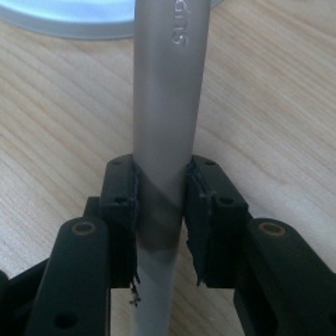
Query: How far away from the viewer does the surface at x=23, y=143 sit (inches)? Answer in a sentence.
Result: Its depth is about 5.3 in.
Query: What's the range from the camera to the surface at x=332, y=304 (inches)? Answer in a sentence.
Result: The depth is 2.1 in.
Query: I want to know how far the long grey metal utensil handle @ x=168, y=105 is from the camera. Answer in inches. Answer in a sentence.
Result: It's roughly 3.1 in from the lens.
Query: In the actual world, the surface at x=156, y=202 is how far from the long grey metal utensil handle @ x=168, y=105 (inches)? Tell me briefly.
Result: approx 1.2 in
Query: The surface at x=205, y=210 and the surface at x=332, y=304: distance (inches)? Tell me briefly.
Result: 1.3 in
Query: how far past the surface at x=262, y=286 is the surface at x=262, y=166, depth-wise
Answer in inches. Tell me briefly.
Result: About 3.4 in.
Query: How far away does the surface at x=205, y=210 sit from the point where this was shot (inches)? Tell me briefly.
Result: About 3.1 in.
